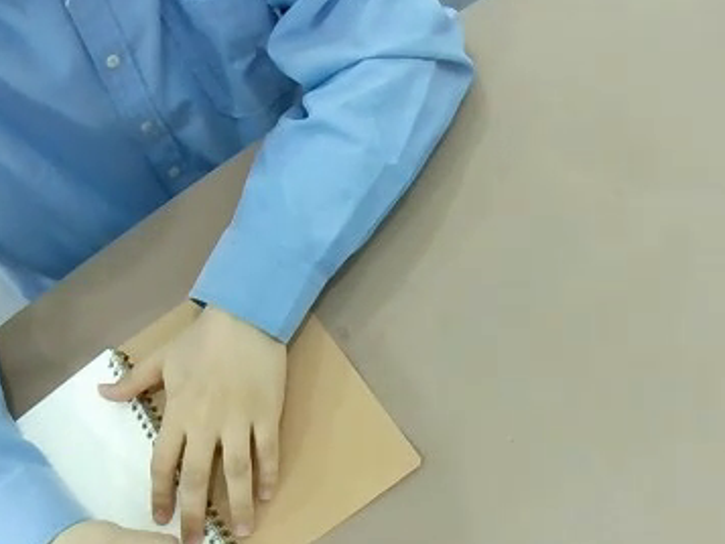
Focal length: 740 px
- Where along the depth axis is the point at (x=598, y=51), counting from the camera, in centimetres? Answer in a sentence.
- Seen from the camera, the point at (x=598, y=51) lies at a depth of 59.3 centimetres.
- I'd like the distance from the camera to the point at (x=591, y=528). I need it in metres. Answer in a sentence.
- The camera is separated from the point at (x=591, y=528) by 0.433 metres.
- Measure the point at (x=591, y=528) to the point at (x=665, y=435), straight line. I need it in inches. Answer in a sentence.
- The point at (x=591, y=528) and the point at (x=665, y=435) are 3.1 inches apart.
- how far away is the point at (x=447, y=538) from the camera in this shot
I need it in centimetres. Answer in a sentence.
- The point at (x=447, y=538) appears at a camera distance of 44.6 centimetres.
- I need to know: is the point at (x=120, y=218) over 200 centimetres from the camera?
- no
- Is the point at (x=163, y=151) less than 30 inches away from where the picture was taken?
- yes
